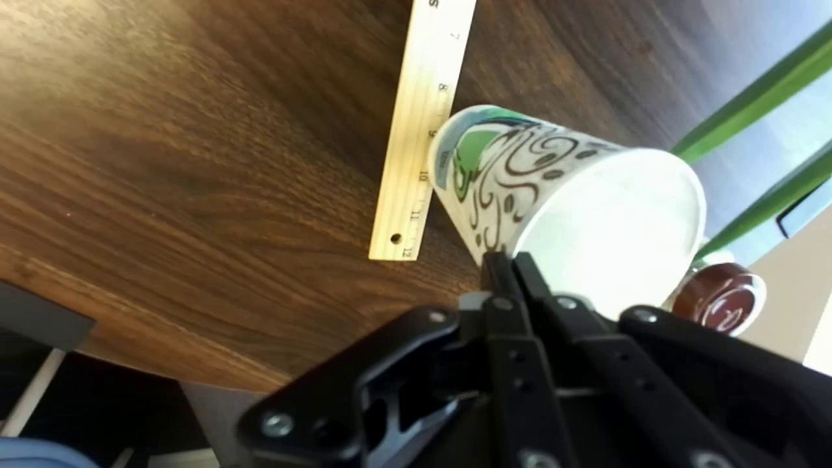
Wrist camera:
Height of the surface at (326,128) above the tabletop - 0.0 centimeters
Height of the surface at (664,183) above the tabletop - 11.9 centimeters
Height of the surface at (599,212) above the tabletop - 11.5 centimeters
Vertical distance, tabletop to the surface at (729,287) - 9.7 centimeters
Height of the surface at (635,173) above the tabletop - 11.6 centimeters
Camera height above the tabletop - 25.0 centimeters
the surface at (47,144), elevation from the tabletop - 0.0 centimeters
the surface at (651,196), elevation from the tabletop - 11.8 centimeters
